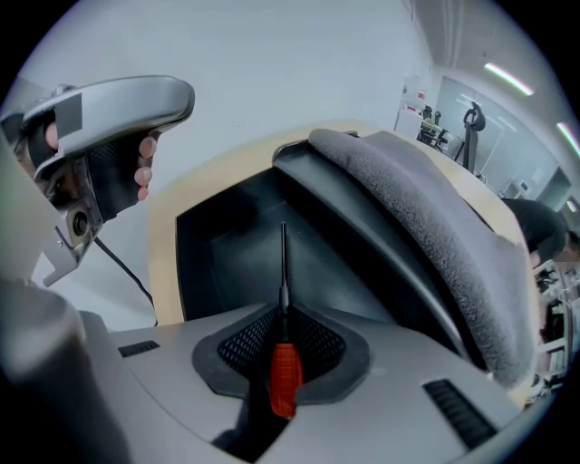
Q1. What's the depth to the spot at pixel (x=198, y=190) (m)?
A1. About 0.253 metres.

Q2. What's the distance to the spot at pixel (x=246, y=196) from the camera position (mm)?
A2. Its depth is about 158 millimetres.

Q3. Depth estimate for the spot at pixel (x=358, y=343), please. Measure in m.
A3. Somewhere near 0.052 metres.

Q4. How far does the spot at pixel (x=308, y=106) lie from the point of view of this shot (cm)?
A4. 50.3 centimetres or so.

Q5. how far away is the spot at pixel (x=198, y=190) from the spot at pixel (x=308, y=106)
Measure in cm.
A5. approx 62.8 centimetres

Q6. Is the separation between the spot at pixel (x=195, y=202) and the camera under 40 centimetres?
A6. yes

